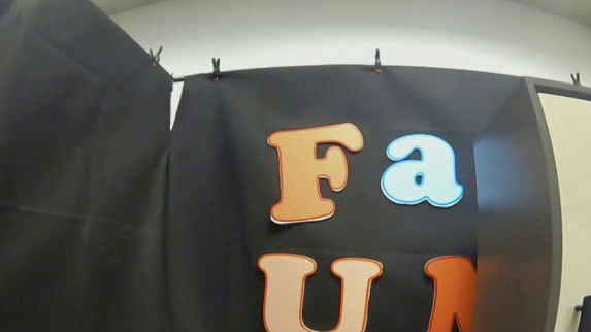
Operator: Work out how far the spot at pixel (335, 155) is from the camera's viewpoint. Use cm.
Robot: Relative to the camera, the spot at pixel (335, 155) sits at a depth of 97.6 centimetres.
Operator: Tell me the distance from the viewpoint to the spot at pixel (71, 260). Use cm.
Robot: Along the camera's viewing axis, the spot at pixel (71, 260) is 54.7 centimetres out.
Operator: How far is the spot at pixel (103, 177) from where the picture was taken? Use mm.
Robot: The camera sees the spot at pixel (103, 177) at a depth of 701 millimetres.
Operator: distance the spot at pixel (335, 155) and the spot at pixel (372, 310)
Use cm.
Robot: The Euclidean distance from the spot at pixel (335, 155) to the spot at pixel (372, 310) measures 51.4 centimetres.
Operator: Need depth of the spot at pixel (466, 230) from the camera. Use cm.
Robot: The spot at pixel (466, 230) is at a depth of 79.2 centimetres.
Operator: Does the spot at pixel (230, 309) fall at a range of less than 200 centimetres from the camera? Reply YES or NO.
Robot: YES
